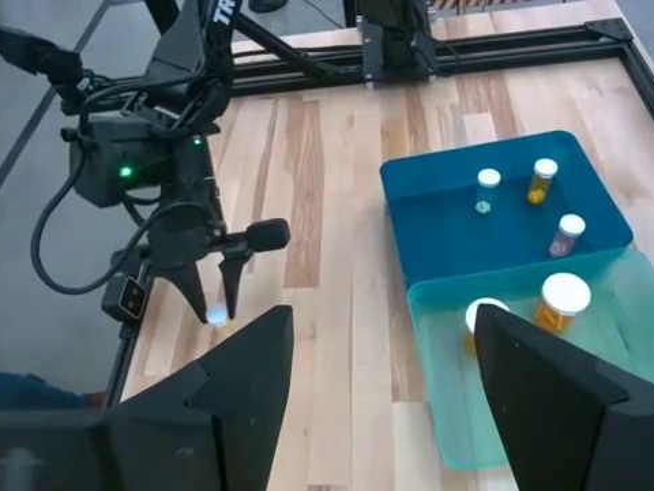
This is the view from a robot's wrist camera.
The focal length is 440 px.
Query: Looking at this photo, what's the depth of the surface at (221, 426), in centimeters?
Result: 6.2 centimeters.
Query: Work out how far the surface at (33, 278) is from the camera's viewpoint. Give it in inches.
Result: 71.6 inches.
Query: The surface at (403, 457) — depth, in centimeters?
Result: 43.8 centimeters.
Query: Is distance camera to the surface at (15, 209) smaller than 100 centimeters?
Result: No.
